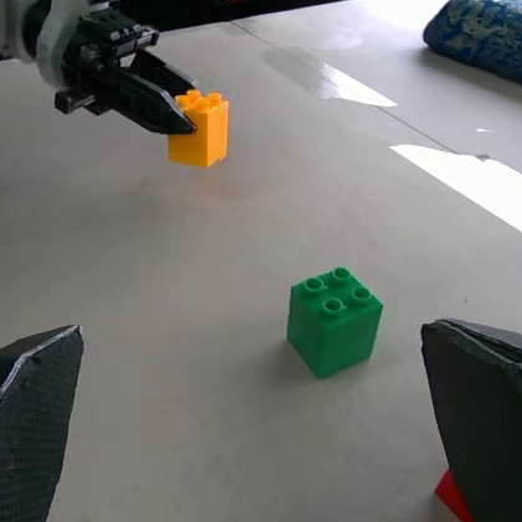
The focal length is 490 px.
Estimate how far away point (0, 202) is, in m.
0.35
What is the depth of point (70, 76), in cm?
32.3
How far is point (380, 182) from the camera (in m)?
0.35
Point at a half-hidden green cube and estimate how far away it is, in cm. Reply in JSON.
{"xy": [334, 310], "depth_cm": 20.6}
